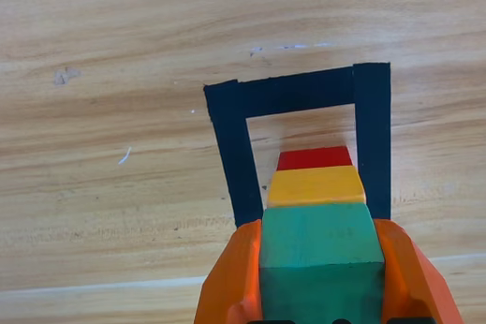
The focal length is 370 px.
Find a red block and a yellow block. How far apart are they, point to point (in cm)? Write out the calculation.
Red block: at (320, 157), depth ≈ 20.5 cm
Yellow block: at (331, 184), depth ≈ 15.6 cm
Offset in the image plane ≈ 1.9 cm
Depth offset = 20.5 - 15.6 = 4.9 cm
Distance = √(offset in the image plane² + depth offset²) = √(1.9² + 4.9²) = 5.3 cm
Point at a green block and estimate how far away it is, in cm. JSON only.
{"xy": [320, 254], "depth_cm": 12.0}
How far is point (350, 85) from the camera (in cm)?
20.1
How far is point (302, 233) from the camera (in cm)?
12.9
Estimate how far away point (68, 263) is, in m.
0.267
